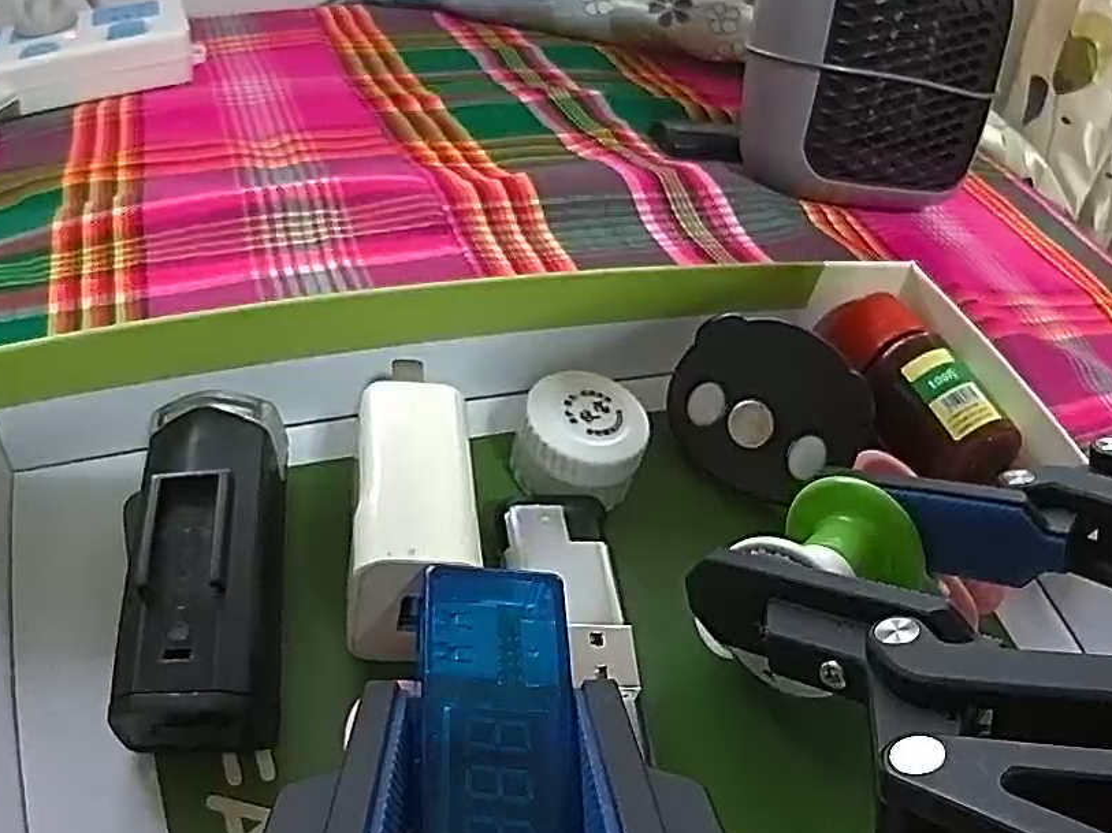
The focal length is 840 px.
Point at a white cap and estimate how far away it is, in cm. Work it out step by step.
Position in the image: (579, 445)
Endpoints: (520, 426), (644, 451)
Apparent size = √((644 - 520)² + (451 - 426)²) = 126 px
Real size ≈ 2.6 cm
Distance = focal length · real size / apparent size = 840 · 2.6 / 126 = 17.3 cm
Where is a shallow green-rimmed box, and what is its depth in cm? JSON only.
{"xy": [70, 828], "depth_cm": 11.9}
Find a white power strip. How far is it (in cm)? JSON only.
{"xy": [115, 49], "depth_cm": 31.1}
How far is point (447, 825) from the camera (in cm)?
10.7
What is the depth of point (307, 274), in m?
0.239
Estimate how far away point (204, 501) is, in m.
0.140
